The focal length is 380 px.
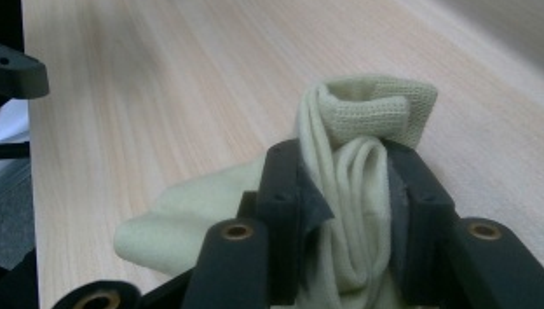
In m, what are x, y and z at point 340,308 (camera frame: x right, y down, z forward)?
(0.014, 0.030, 0.074)

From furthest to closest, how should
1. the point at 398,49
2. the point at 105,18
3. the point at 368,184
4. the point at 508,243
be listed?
the point at 105,18, the point at 398,49, the point at 368,184, the point at 508,243

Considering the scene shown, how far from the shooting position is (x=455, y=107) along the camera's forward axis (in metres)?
0.125

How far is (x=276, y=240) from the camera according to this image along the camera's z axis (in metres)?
0.070

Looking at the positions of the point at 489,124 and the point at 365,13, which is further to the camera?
the point at 365,13

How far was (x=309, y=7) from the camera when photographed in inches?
7.11

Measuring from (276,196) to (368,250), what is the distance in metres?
0.023

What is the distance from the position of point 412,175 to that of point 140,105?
158 mm

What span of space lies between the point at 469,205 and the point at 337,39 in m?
0.090

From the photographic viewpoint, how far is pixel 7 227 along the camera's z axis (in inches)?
45.25

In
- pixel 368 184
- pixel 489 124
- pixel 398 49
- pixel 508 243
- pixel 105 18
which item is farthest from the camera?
pixel 105 18

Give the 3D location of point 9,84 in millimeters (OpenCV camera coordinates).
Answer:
(-100, -27, 152)

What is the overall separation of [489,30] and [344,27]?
2.31 inches

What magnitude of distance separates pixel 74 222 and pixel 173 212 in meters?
0.091

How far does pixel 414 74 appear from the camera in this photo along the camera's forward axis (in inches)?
5.43

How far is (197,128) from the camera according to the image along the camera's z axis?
17.4cm

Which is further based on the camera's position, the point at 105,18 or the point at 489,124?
the point at 105,18

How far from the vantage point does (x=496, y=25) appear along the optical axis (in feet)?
0.436

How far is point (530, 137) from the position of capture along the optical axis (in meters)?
0.110

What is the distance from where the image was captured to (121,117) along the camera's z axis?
20.0 centimetres

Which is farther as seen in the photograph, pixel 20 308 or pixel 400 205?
pixel 20 308

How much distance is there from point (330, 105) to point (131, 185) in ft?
0.379

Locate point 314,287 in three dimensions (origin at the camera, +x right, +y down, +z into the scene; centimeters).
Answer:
(0.9, 2.6, 7.4)
